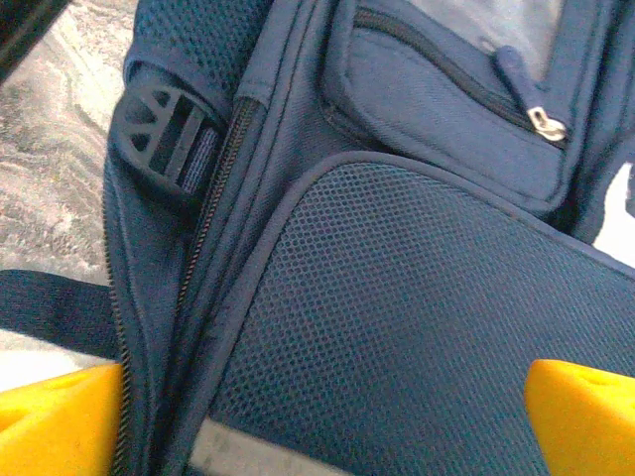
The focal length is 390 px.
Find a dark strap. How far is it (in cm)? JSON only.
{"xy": [63, 311], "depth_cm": 12.9}
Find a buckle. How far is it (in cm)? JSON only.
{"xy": [164, 133], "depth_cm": 11.0}
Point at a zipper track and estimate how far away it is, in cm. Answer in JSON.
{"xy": [369, 19], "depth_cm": 14.3}
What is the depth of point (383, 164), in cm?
12.9
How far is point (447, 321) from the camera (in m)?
0.12
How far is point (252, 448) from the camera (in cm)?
9.7
